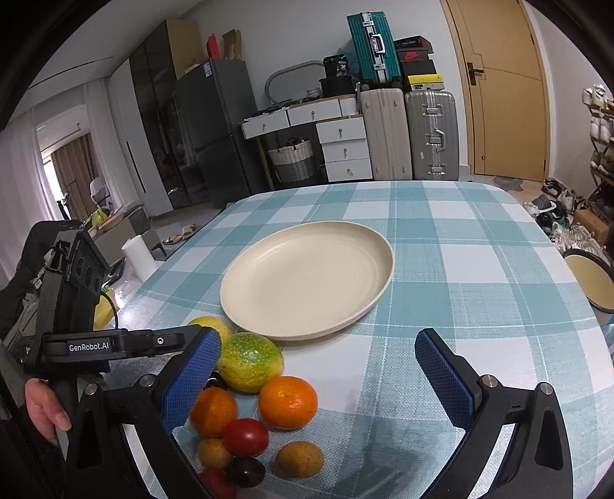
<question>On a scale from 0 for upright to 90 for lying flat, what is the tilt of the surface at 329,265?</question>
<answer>89°</answer>
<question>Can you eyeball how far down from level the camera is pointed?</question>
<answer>31°</answer>
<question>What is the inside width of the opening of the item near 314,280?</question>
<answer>19.1 cm</answer>
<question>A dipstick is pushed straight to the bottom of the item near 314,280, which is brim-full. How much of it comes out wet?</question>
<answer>2.3 cm</answer>
